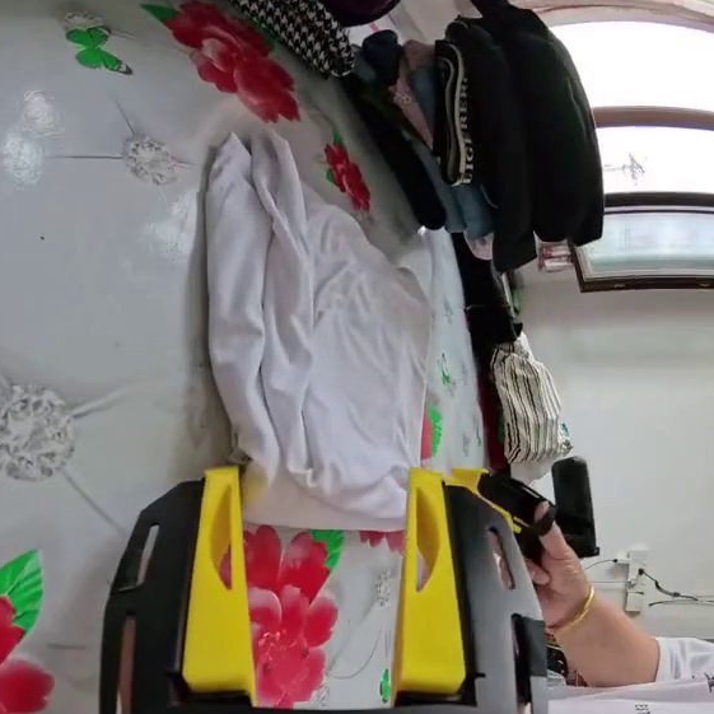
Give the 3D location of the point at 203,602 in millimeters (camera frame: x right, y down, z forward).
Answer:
(-33, 50, 59)

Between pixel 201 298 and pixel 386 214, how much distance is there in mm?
317

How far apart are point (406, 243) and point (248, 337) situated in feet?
1.177

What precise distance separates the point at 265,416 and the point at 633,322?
7.875 ft

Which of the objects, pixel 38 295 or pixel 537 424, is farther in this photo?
pixel 537 424

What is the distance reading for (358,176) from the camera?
1.271 ft

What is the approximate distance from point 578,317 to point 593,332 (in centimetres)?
14.0

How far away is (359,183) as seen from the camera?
383mm

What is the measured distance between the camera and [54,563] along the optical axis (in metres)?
0.082

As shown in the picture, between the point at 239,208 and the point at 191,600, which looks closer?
the point at 191,600

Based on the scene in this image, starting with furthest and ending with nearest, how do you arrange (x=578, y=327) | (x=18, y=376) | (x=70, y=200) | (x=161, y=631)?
(x=578, y=327) → (x=70, y=200) → (x=18, y=376) → (x=161, y=631)

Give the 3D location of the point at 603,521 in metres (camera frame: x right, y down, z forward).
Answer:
(1.299, 0.736, 1.463)

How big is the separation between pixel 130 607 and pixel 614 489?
210.0 cm

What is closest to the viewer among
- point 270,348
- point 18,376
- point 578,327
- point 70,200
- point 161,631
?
point 161,631

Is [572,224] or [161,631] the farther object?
[572,224]

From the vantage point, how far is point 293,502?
0.172m

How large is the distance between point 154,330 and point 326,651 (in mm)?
226

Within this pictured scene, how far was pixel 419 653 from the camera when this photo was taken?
52 millimetres

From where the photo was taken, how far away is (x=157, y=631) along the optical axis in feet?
0.165

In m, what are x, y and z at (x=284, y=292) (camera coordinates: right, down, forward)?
(-0.039, -0.036, 0.197)

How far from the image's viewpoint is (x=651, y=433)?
1.539 metres

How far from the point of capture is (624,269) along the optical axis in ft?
5.683

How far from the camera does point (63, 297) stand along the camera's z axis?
11.3 centimetres
